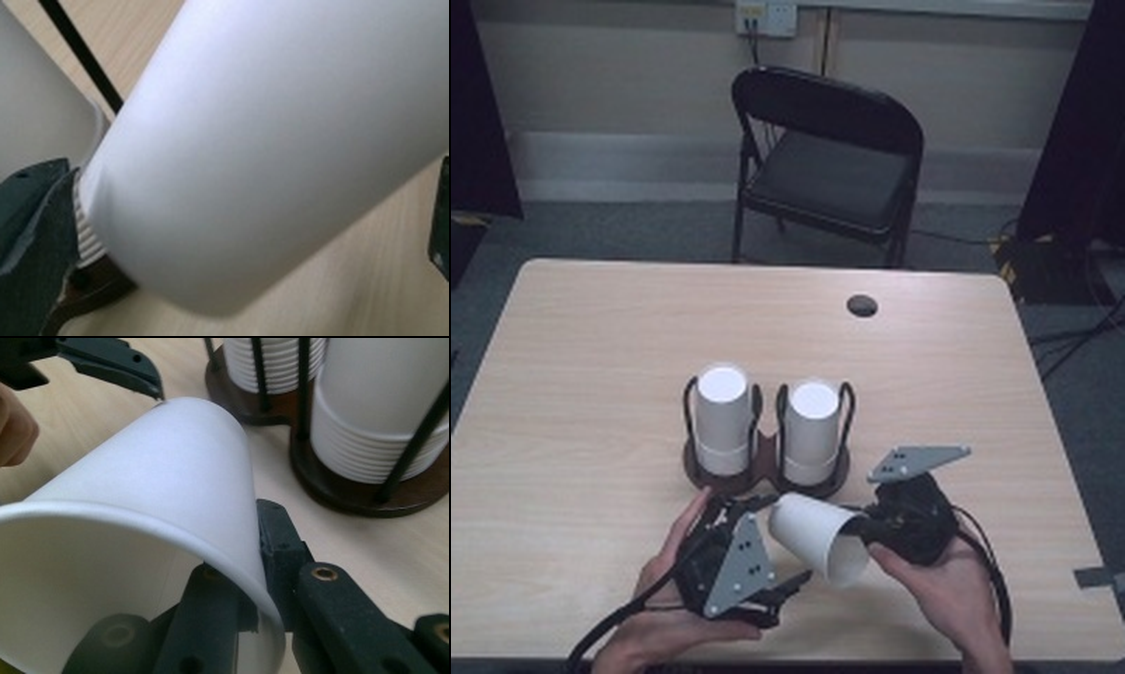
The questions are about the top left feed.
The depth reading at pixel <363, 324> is 164 millimetres.
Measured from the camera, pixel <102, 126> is 200 millimetres away.
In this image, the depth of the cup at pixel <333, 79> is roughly 84 millimetres.
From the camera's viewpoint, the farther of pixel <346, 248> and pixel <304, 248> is pixel <346, 248>.
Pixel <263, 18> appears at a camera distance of 85 millimetres.
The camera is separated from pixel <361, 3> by 79 millimetres.
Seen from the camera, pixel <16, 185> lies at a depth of 84 millimetres.
